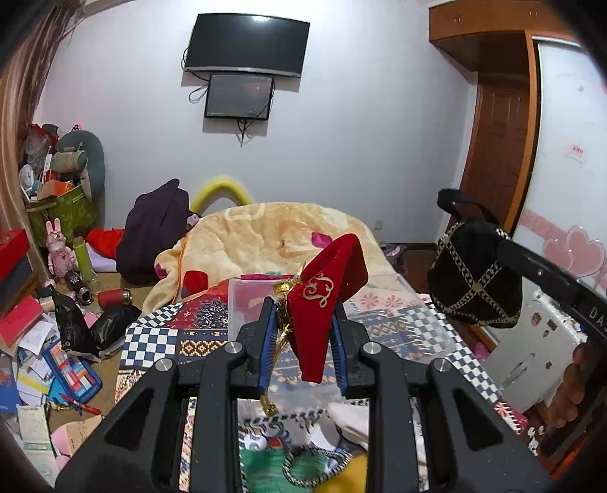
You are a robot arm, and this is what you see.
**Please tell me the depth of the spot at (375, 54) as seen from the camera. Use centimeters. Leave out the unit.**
123.8

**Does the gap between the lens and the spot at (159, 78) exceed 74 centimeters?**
yes

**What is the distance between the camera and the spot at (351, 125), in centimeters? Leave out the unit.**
148.6

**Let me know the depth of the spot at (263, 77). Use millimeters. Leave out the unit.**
1126

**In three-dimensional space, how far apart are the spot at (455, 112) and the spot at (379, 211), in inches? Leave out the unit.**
51.2

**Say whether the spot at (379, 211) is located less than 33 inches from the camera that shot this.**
no

